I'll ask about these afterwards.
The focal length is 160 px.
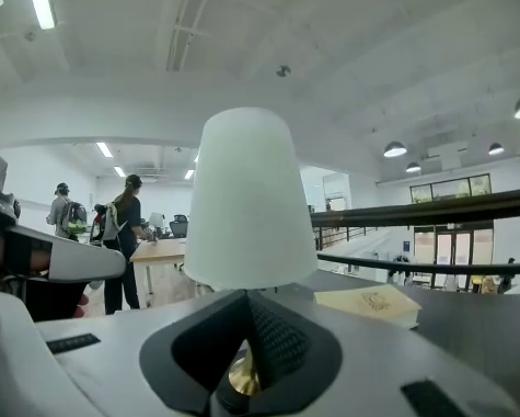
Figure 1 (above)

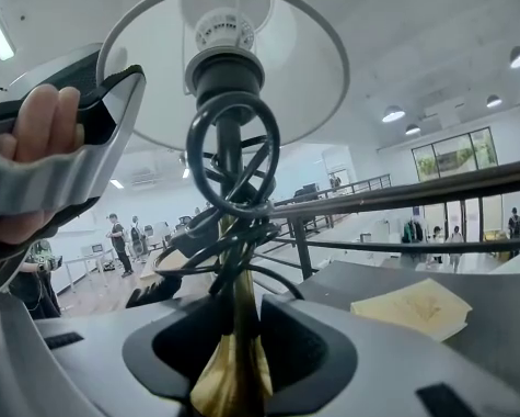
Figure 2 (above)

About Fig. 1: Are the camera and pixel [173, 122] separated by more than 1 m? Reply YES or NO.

YES

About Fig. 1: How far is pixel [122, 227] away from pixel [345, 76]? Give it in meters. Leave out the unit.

4.16

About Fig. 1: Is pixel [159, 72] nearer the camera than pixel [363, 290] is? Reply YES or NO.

NO

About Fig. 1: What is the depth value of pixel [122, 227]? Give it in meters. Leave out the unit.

1.29

